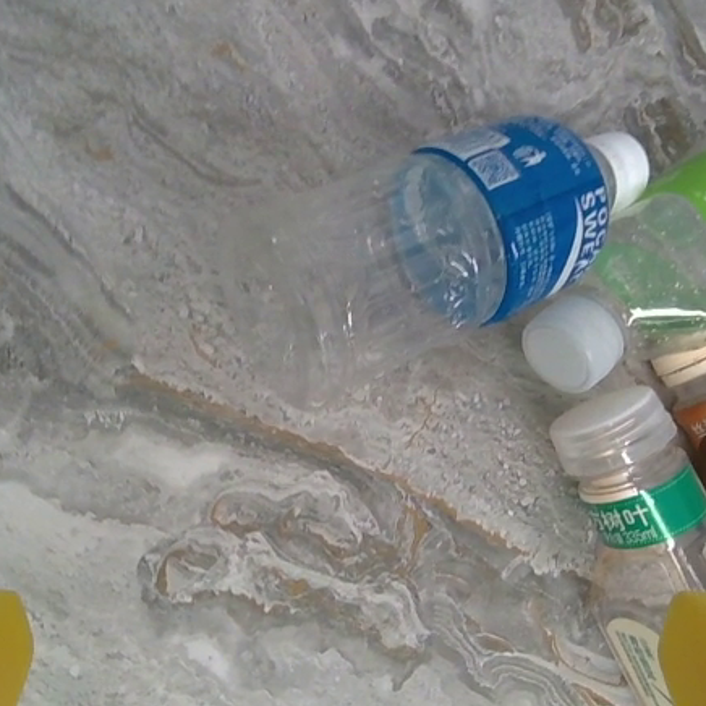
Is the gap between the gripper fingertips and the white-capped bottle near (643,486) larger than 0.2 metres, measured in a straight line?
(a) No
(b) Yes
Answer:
(a)
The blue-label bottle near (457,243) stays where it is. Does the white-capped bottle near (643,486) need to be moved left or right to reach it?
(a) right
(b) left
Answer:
(b)
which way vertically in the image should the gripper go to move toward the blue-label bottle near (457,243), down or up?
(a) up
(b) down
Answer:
(a)
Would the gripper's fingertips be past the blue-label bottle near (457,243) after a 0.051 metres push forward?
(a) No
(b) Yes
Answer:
(a)
